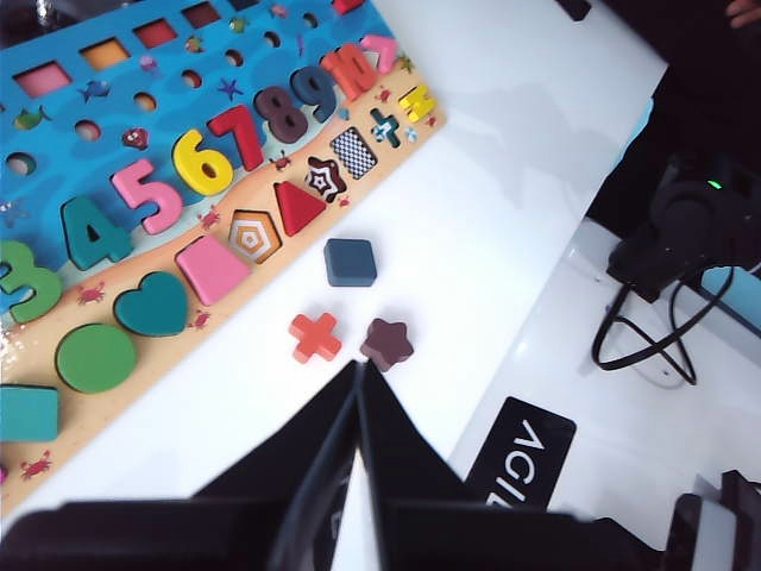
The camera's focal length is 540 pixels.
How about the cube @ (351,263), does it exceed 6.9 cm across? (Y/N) N
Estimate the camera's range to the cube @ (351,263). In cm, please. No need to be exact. 35
